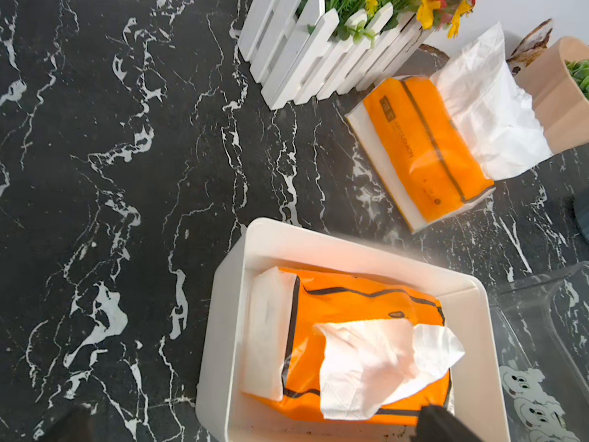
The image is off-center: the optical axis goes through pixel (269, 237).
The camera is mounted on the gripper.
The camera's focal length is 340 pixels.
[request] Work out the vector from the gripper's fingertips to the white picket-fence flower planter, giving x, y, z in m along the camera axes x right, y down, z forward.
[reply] (0.044, -0.204, 0.229)
